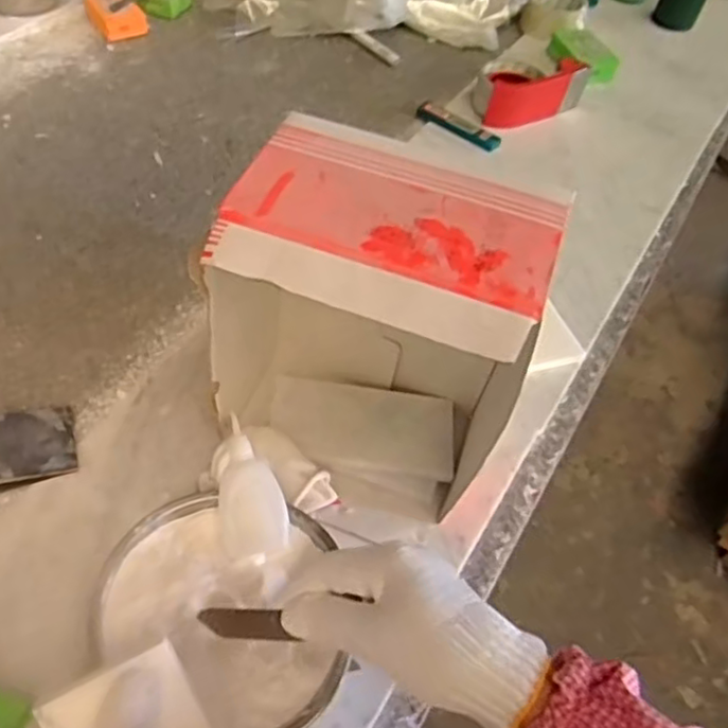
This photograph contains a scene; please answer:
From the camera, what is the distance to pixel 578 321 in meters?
0.714

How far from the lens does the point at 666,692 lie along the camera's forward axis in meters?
1.381

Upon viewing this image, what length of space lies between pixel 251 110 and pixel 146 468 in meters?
0.553

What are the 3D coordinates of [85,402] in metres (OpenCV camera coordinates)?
(-0.241, 0.033, 0.585)

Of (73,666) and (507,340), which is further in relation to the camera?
(73,666)

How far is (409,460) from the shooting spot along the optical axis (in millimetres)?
576

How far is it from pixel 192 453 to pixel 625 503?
1283mm

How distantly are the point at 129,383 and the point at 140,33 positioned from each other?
64.7cm

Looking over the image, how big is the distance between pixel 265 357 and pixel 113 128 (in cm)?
43.7

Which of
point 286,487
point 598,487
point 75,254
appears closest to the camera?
point 286,487

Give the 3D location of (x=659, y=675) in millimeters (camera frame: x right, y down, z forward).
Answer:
(550, 586, 1383)

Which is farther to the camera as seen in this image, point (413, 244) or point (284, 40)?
point (284, 40)

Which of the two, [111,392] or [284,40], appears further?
[284,40]

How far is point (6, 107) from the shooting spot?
0.845m

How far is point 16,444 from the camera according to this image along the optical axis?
1.751ft

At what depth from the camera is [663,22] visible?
122.4cm

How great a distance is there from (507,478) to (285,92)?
62.9cm

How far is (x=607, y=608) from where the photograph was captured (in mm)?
1436

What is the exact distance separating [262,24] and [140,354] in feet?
2.160

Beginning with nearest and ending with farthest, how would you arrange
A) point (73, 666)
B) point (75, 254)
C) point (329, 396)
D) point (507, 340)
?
point (507, 340) → point (73, 666) → point (329, 396) → point (75, 254)

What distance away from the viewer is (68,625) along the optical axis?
1.513ft

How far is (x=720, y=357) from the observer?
189.9 centimetres

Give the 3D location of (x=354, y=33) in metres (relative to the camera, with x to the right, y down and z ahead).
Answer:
(-0.017, -0.494, 1.044)
